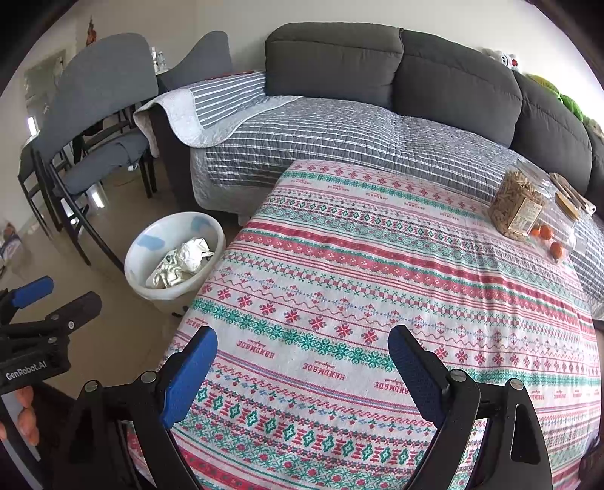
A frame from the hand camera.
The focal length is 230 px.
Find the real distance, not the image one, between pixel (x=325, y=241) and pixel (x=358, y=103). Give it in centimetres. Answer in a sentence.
The straight-line distance between pixel (x=325, y=241) and pixel (x=358, y=103) is 72.0 cm.

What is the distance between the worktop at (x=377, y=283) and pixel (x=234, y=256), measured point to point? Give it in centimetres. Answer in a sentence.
The worktop at (x=377, y=283) and pixel (x=234, y=256) sit about 18.8 cm from each other.

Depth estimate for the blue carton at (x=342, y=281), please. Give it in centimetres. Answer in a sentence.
The camera can't see the blue carton from here.

